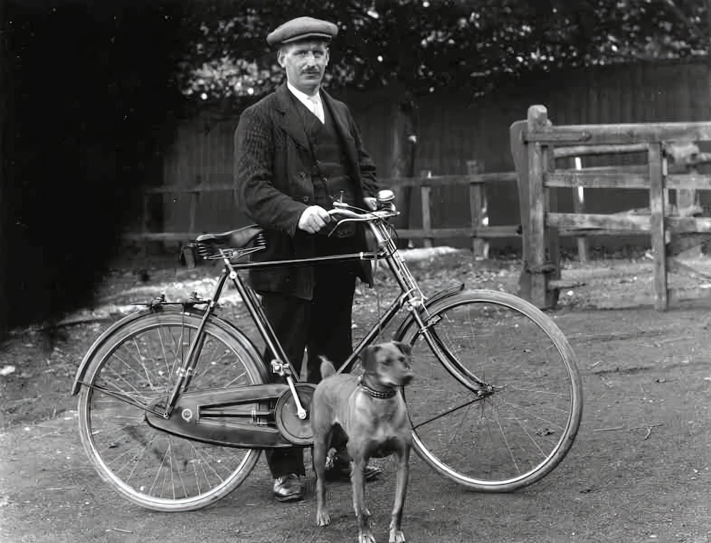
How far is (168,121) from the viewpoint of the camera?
1415 centimetres

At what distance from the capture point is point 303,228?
402 cm

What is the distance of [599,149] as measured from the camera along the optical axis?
10.2m

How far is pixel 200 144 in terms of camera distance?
1625cm

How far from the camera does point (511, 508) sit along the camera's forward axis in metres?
3.88

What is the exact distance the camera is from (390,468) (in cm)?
459

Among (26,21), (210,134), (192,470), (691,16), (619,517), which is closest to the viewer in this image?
(619,517)

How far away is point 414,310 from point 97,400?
1.67m

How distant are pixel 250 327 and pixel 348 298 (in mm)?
4078

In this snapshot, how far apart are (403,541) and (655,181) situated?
5020 millimetres

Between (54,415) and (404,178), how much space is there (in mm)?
8090

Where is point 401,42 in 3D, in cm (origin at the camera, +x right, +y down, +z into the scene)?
(66, -327, 1355)

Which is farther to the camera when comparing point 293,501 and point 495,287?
point 495,287

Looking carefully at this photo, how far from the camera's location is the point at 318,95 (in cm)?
447

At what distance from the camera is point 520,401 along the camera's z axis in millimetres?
5035

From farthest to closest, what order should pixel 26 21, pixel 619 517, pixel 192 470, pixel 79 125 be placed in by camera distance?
pixel 79 125
pixel 26 21
pixel 192 470
pixel 619 517

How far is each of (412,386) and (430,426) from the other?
0.48 meters

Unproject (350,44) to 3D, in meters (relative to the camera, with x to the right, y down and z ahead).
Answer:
(-0.07, -3.22, 13.46)

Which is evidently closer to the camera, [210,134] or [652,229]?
[652,229]

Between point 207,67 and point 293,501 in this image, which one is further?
point 207,67

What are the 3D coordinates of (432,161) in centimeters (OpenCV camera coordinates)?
(127, -181, 1558)

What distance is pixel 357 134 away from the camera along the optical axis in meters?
4.61

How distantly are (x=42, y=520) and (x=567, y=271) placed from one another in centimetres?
738
